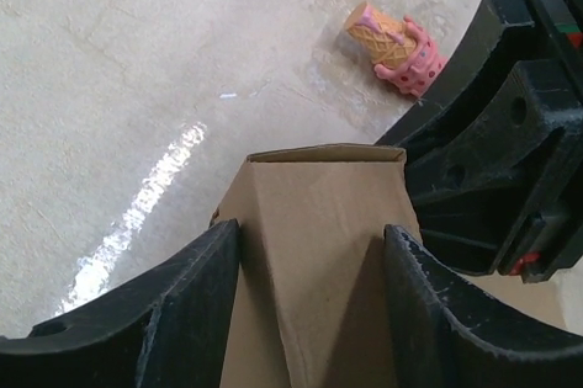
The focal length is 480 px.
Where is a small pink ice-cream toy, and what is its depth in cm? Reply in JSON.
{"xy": [407, 60], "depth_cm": 28.5}
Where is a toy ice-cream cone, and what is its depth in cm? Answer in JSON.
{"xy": [380, 32], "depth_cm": 28.2}
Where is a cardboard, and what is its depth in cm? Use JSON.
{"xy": [308, 372], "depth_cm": 12.0}
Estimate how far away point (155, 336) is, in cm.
7.6
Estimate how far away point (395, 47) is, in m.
0.283
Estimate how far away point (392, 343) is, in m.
0.123
